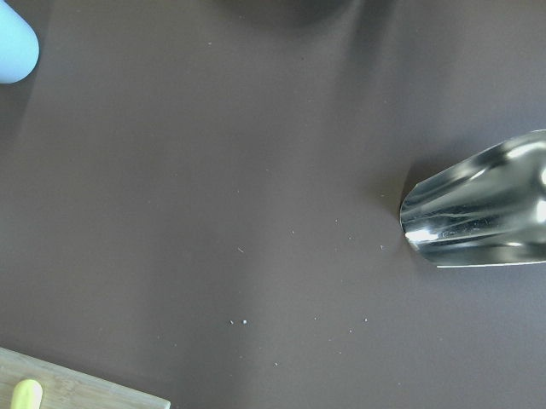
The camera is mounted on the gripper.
camera-to-metal scoop at <478, 209> distance (mm) ... 315
sensor-to-pixel <22, 260> distance (mm) ... 338
viewer distance to pixel <287, 338> (mm) ... 336
pixel <130, 343> observed depth (mm) ... 339
pixel <160, 204> camera distance (mm) ... 335
range to pixel <146, 229> (mm) ... 335
